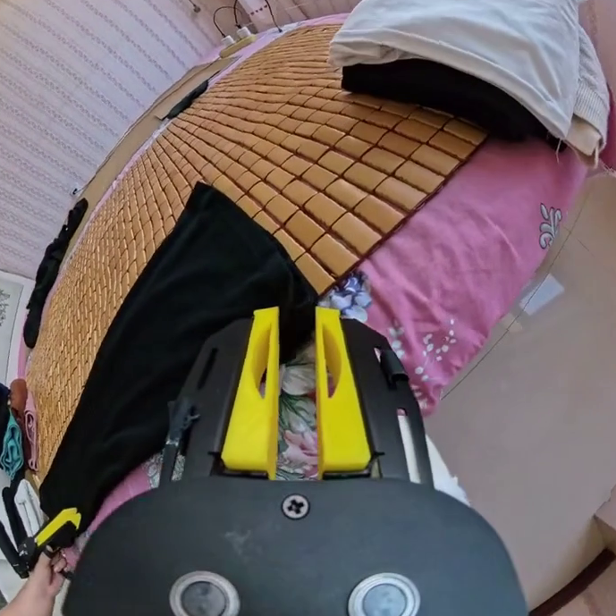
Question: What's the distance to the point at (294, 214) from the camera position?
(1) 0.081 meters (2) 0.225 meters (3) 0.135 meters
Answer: (2)

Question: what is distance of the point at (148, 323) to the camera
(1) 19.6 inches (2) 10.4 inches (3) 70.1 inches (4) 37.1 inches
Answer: (2)

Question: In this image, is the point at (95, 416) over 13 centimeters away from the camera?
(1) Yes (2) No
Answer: (1)

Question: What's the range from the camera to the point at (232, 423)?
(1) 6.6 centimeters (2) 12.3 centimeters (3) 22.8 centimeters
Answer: (1)

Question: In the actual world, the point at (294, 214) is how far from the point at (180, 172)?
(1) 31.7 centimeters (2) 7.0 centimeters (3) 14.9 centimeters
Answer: (1)

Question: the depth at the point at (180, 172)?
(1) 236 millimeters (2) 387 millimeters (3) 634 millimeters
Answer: (2)

